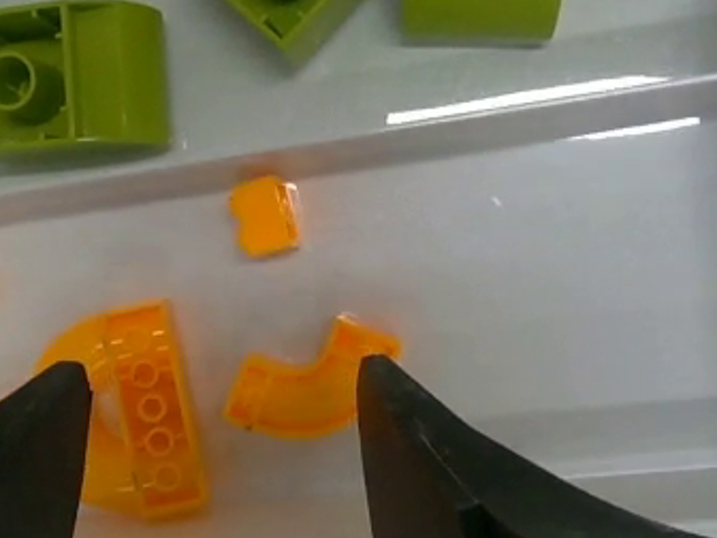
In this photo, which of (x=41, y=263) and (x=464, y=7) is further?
(x=41, y=263)

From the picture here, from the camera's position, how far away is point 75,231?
200 millimetres

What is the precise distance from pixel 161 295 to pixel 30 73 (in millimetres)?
60

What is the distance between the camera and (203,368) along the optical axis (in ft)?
0.652

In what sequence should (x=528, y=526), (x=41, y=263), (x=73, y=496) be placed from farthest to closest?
(x=41, y=263), (x=73, y=496), (x=528, y=526)

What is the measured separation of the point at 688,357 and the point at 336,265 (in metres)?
0.078

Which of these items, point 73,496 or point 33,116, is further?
point 33,116

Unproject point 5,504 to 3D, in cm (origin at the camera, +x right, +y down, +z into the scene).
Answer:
(-4.2, 2.8, 9.5)

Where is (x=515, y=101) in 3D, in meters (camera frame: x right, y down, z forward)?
(0.034, -0.037, 0.191)

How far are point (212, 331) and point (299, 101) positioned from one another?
0.058m

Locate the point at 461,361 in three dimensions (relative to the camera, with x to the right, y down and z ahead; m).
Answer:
(0.023, 0.021, 0.194)

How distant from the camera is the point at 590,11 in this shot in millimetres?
189

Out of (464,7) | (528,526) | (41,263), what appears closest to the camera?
(528,526)

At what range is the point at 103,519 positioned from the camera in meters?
0.192

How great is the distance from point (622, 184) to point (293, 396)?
85 mm

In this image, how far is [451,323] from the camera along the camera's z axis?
0.636ft

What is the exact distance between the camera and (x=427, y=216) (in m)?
0.193

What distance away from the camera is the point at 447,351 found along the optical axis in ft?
0.636

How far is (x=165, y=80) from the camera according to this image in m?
0.195

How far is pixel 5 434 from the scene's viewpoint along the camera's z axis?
10.2cm

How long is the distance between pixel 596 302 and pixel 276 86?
86mm

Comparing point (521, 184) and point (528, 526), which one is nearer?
point (528, 526)

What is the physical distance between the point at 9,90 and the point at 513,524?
6.15 inches
